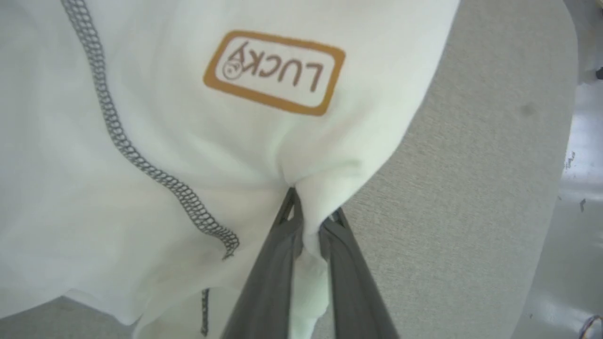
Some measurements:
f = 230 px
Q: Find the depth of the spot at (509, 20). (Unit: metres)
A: 0.181
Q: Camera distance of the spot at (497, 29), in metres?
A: 0.176
